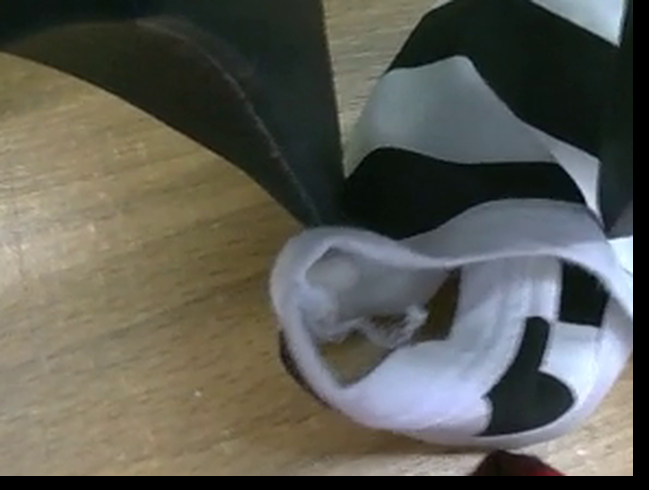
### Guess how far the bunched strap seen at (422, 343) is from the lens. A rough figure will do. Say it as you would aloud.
Fourteen centimetres

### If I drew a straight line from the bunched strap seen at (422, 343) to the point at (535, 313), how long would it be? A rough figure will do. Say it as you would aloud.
Two centimetres

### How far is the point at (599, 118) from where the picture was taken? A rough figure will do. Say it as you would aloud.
Fifteen centimetres

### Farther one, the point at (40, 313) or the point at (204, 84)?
The point at (40, 313)

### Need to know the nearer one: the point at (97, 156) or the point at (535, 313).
The point at (535, 313)

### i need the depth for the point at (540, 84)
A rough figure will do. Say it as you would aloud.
Fifteen centimetres

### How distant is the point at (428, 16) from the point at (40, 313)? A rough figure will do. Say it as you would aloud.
Nine centimetres

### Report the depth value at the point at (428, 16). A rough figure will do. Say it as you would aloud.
Seventeen centimetres

